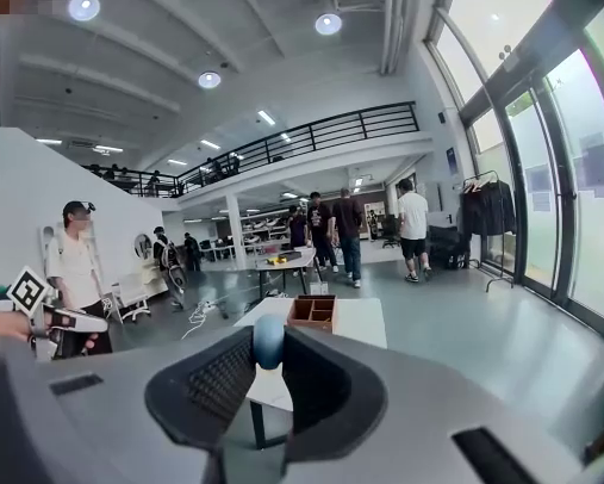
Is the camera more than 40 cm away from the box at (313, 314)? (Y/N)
Y
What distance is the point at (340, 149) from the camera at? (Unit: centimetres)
About 389.9 cm.
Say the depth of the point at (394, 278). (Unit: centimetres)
I'd say 309.9 cm.
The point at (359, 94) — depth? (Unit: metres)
It's 3.805 m away.
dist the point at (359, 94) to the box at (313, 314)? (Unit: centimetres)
About 522.7 cm, straight-line.
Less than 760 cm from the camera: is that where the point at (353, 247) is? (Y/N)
Y
